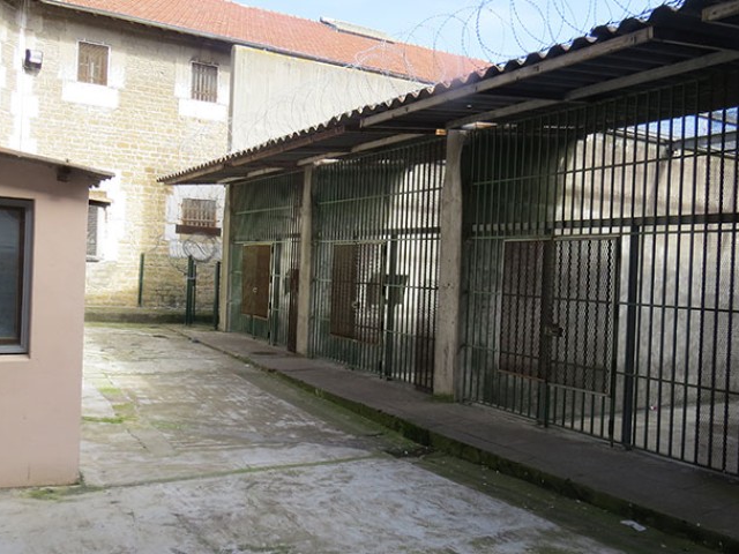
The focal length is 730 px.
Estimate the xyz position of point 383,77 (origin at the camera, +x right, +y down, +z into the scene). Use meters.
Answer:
(0.42, -5.81, 21.43)

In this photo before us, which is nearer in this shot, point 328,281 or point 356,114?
point 356,114

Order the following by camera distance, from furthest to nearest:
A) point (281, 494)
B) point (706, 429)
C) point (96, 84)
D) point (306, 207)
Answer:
1. point (96, 84)
2. point (306, 207)
3. point (706, 429)
4. point (281, 494)

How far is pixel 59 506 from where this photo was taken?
484 cm

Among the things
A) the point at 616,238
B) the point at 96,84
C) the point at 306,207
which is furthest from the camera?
the point at 96,84

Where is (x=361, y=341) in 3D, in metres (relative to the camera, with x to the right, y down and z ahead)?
(-0.12, 0.97, 11.09)

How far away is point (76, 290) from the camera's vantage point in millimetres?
5264

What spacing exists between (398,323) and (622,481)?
4973mm

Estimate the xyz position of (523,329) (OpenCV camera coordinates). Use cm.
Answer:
(168, 57, 807)

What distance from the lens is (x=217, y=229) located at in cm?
2044

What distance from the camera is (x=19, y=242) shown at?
5.11 m

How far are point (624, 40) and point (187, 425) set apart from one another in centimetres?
543

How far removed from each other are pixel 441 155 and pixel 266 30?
1434cm

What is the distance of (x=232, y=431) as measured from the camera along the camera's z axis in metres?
7.48

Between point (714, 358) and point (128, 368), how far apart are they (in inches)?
322

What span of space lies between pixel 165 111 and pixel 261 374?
1116 cm

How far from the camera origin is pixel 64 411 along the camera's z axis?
526cm

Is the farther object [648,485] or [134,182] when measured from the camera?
[134,182]

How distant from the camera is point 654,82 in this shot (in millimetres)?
6458

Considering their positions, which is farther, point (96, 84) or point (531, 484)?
point (96, 84)

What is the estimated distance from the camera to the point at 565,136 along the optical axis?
7676mm

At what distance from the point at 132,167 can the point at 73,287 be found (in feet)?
49.3

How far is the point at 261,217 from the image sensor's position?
50.1 ft
